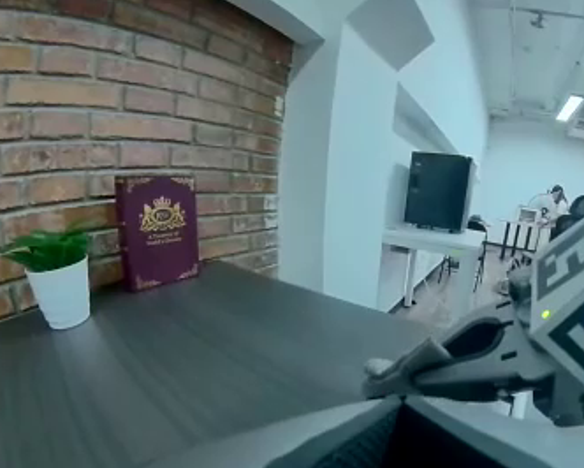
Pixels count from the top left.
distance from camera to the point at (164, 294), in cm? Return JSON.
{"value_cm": 53.8}
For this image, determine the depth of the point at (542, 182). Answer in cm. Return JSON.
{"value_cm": 325.2}
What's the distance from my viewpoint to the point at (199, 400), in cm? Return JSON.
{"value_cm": 26.2}
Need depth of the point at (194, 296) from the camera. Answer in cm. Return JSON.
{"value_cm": 53.1}
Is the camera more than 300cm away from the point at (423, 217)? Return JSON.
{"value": false}
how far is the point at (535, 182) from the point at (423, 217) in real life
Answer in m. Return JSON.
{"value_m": 3.924}
